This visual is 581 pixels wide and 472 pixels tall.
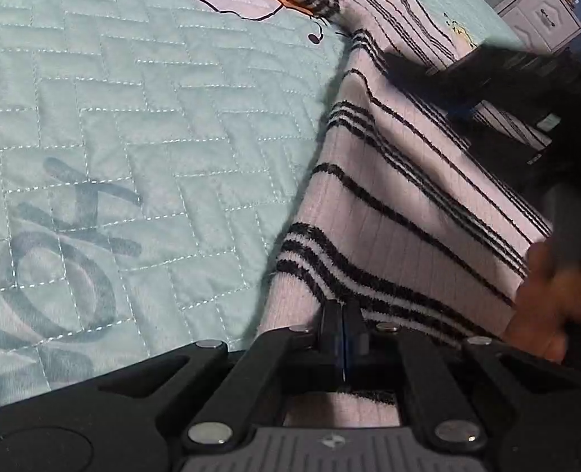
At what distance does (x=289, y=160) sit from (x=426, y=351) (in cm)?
11.6

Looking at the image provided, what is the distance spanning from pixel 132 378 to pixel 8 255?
0.171ft

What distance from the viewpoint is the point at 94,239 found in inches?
4.49

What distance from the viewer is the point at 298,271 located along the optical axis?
5.72 inches

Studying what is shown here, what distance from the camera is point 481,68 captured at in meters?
0.147

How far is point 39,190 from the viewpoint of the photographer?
109mm

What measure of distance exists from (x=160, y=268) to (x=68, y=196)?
36 mm

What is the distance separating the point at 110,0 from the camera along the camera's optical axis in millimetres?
160

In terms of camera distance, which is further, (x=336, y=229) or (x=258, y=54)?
(x=258, y=54)

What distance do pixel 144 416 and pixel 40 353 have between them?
0.149 ft

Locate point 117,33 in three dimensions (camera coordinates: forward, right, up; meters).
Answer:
(0.155, -0.077, 0.085)

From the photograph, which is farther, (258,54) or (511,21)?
(511,21)

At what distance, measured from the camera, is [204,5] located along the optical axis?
20.1 cm

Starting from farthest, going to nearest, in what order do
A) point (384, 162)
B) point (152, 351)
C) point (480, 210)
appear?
point (480, 210) → point (384, 162) → point (152, 351)

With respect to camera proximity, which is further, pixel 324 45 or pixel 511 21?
pixel 511 21

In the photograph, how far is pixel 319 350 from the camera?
0.333 feet

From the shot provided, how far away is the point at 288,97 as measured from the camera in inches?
8.06

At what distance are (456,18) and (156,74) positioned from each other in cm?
66.1

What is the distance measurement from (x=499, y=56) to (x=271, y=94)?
10.9 centimetres

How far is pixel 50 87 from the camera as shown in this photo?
125 mm

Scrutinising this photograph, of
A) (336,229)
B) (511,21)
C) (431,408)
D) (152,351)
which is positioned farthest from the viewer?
(511,21)

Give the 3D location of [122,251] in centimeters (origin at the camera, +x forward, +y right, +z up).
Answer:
(11.8, -5.0, -0.5)

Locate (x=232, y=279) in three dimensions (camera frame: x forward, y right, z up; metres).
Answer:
(0.138, -0.019, -0.014)
